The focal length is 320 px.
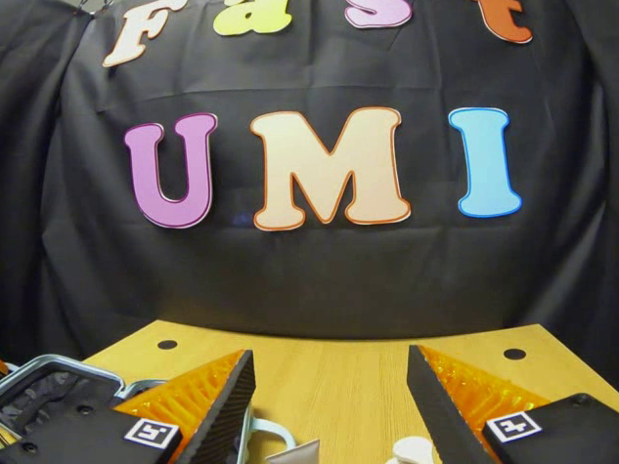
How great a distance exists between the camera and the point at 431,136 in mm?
681

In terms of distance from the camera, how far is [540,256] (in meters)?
0.651

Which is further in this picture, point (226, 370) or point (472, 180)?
point (472, 180)

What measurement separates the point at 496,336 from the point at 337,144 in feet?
2.299

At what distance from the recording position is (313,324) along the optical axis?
2.571 ft

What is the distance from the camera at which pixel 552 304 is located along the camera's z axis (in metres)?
0.661

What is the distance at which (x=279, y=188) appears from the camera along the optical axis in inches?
28.76

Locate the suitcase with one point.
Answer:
[43, 387]

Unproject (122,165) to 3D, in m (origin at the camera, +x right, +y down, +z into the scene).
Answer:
(-0.540, -0.206, 0.757)

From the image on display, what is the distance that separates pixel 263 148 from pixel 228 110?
156 millimetres

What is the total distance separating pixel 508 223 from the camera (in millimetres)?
654

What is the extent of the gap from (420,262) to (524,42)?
0.821m

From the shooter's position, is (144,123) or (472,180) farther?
(144,123)

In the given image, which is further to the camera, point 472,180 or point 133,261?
point 133,261

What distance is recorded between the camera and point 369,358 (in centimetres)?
68.1

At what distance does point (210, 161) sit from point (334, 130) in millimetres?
321

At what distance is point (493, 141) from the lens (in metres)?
0.646

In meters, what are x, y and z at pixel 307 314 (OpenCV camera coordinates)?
(-0.007, 0.241, 0.778)
